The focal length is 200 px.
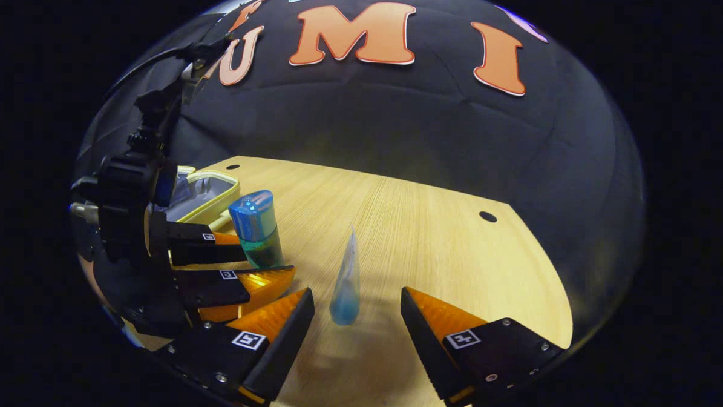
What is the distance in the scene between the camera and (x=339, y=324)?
0.566 feet

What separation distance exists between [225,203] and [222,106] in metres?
0.596

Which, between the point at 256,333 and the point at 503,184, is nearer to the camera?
the point at 256,333

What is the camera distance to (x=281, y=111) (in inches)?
19.95

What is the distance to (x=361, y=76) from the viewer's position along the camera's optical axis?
39.2 cm

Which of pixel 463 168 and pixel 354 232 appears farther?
pixel 463 168

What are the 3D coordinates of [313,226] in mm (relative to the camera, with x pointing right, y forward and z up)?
(-85, 331, -46)

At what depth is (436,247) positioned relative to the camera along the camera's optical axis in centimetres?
30.3

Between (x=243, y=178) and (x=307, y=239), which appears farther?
(x=243, y=178)

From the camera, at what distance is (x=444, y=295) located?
21.4 cm

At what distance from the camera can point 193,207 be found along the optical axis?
32.2 centimetres

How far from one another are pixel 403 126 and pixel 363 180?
0.195 metres

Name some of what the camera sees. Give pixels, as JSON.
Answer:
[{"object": "pale tube", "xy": [345, 285]}]

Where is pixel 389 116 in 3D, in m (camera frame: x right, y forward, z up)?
(0.073, 0.448, 0.251)

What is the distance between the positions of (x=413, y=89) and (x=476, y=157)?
0.831ft

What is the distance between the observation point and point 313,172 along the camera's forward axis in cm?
55.1

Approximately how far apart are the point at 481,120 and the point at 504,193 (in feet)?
0.833

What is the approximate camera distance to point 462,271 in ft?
0.828
